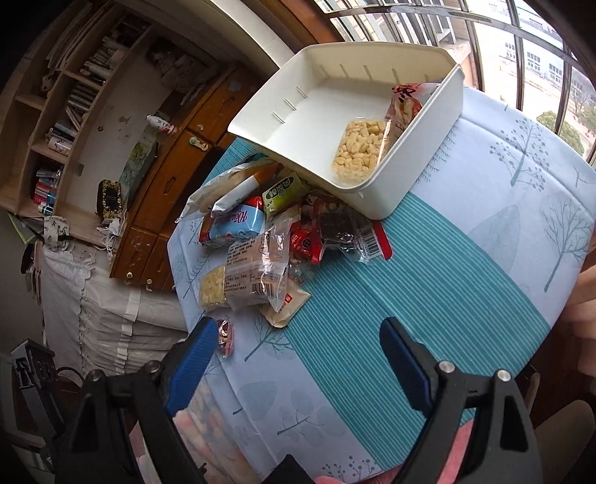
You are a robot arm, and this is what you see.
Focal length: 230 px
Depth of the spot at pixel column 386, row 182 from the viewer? ~18.6 centimetres
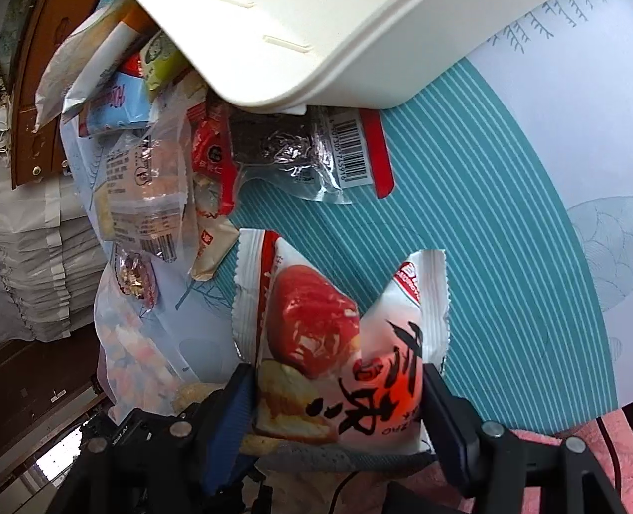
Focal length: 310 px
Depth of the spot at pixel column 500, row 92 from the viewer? ~10.4 centimetres
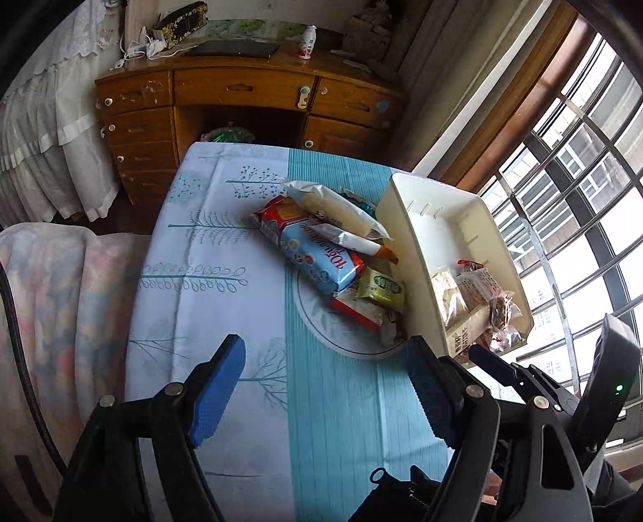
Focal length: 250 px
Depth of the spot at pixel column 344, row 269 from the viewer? ~33.3 centimetres
